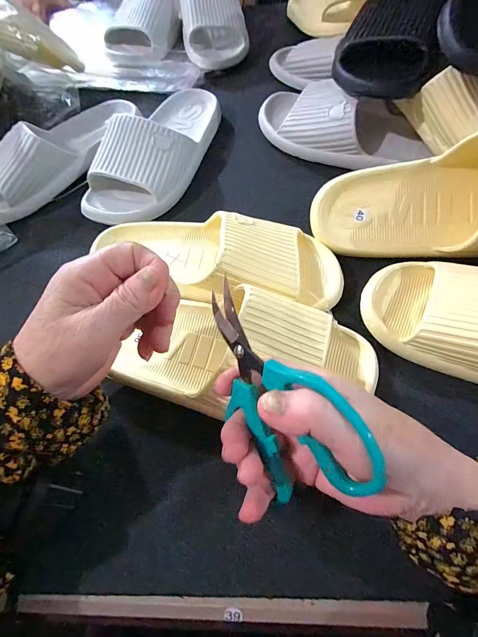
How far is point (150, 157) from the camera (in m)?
0.379
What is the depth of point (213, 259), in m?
0.284
